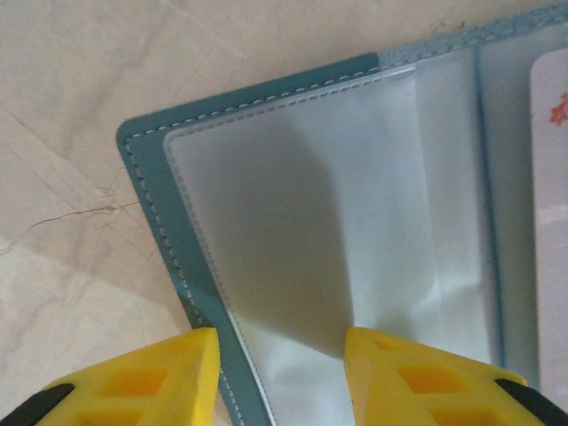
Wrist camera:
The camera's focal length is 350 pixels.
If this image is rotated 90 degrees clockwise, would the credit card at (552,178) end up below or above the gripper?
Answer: Below
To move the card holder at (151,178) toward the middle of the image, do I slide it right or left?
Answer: Right
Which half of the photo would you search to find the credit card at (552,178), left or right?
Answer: Right
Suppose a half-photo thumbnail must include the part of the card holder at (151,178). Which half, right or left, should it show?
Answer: Left
